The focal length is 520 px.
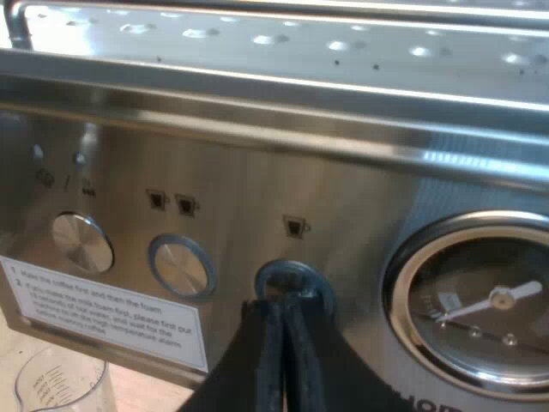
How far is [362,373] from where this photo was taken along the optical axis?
3.17 inches

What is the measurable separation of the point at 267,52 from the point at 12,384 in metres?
0.441

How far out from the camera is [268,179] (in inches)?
4.29

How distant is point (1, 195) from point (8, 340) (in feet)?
1.335

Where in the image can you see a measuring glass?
(60, 382)

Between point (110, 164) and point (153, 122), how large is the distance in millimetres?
19

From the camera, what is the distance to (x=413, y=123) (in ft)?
0.302

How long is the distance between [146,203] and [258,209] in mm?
30

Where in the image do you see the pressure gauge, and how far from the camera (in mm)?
(480, 305), 110 mm

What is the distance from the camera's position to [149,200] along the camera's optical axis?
0.124m

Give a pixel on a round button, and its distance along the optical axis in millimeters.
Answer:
[290, 273], 120 millimeters

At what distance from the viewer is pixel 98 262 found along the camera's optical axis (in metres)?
0.143

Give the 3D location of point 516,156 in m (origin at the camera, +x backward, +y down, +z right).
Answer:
(-0.088, -0.010, 0.039)

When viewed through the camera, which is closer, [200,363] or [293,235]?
[293,235]

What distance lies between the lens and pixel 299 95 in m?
0.098

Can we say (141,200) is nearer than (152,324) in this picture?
Yes

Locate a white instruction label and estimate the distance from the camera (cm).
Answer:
(103, 313), 15.6 cm

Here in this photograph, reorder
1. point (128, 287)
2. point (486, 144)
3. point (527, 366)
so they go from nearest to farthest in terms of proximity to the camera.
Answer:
point (486, 144), point (527, 366), point (128, 287)

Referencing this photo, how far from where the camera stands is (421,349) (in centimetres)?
11.8

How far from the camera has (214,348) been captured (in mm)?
145

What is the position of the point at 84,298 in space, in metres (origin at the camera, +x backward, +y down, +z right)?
(-0.155, 0.024, -0.058)
